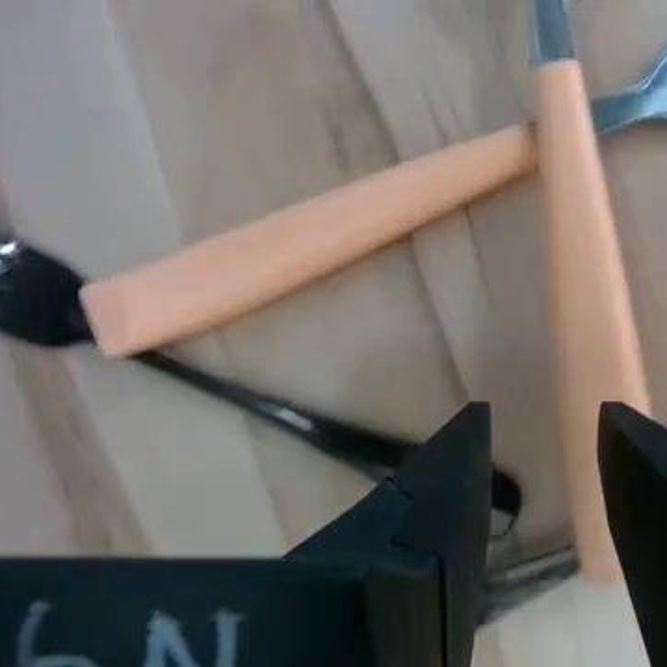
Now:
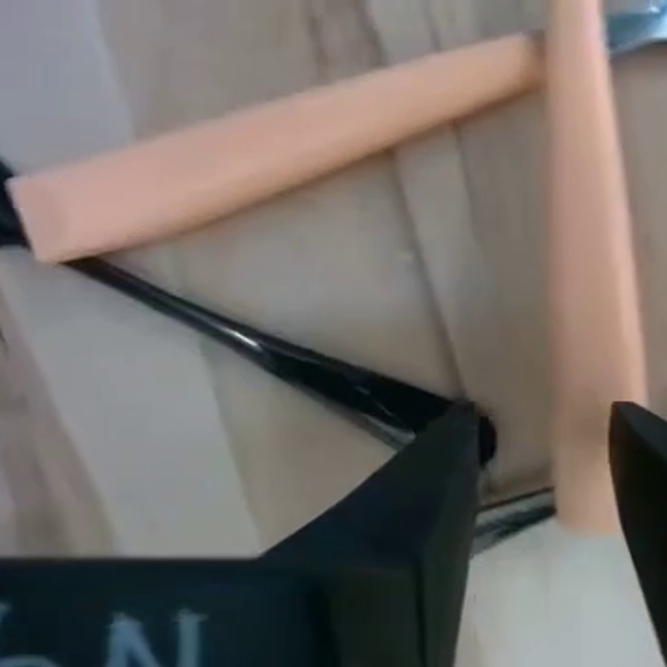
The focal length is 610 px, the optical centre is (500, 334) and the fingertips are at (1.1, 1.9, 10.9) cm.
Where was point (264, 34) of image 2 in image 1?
[293, 143]
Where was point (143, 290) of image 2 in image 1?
[195, 377]
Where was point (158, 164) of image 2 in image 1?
[205, 265]
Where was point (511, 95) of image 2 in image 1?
[512, 179]
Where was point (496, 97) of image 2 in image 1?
[499, 182]
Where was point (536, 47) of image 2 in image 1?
[530, 133]
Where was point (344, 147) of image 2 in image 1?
[366, 236]
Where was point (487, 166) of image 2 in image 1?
[496, 243]
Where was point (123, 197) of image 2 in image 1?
[176, 296]
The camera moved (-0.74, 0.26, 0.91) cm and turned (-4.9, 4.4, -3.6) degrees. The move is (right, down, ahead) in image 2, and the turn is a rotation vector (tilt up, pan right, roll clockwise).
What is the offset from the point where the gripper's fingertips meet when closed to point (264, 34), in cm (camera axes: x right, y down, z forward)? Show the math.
Same point in image 1: (293, 143)
Lens distortion: small, but the parallax is too slight for a reliable depth
Estimated depth ≈ 13.3 cm
Right of the camera = (x - centre x) · depth / focal length = (264 - 500) · 13.3 / 610 = -5.1 cm
Down from the camera = (y - centre y) · depth / focal length = (34 - 334) · 13.3 / 610 = -6.5 cm
From the fingertips = (right, down, depth) - fingertips = (-5.1, -6.5, 13.3) - (1.1, 1.9, 10.9) = (-6.2, -8.4, 2.4) cm
Between the fingers? no
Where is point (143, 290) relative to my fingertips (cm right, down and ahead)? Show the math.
Same point in image 1: (195, 377)
Lens distortion: small
Corrected for the turn = (195, 377) rotated by (4.9, -4.4, 3.6) degrees = (134, 304)
Parallax in y = 304 - 290 = 14 px
Pixels from centre = 304 - 334 = -30 px
Depth = (focal length · move down - pixels from centre · move ahead) / parallax = (610 · 0.26 - (-30) · 0.91) / 14 = (158.6 - (-27.3)) / 14 = 185.9 / 14 = 13.3 cm
Right of the camera = (x - centre x) · depth / focal length = (143 - 500) · 13.3 / 610 = -7.8 cm
Down from the camera = (y - centre y) · depth / focal length = (290 - 334) · 13.3 / 610 = -1.0 cm
From the fingertips = (right, down, depth) - fingertips = (-7.8, -1.0, 13.3) - (1.1, 1.9, 10.9) = (-8.9, -2.9, 2.4) cm
Between the fingers? no
